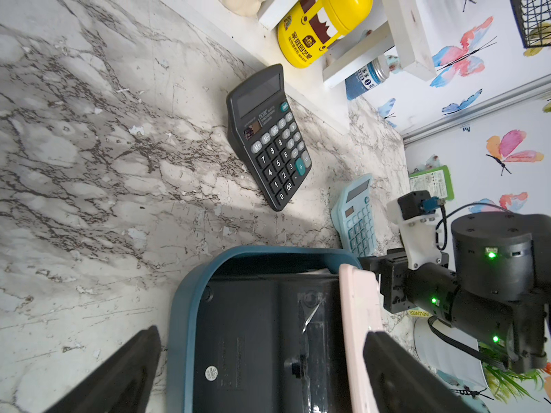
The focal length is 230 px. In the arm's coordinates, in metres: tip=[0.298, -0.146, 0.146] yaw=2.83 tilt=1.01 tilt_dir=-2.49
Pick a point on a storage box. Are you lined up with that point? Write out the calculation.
Storage box: pixel (177, 322)
Where the gripper would land if it went straight down: (185, 323)
Gap right in the image ~ 0.007 m (as if seen from straight overhead; perspective puts the point's pixel left of the landing spot)
Gap up in the image ~ -0.003 m
Image right, in the arm's axes = (cos(yaw), sin(yaw)) = (cos(2.83), sin(2.83)) = (-0.952, 0.307)
Image up, in the arm's axes = (-sin(yaw), cos(yaw)) = (-0.307, -0.952)
Move = gap right * image right + gap up * image up = 0.007 * (-0.952, 0.307) + (-0.003) * (-0.307, -0.952) = (-0.006, 0.005) m
New position = tip + move = (0.298, -0.146) + (-0.006, 0.005) = (0.292, -0.141) m
Length of the move = sqrt((-0.006)**2 + 0.005**2) = 0.008 m
Lined up (within 0.02 m)? 0.008 < 0.02, so yes
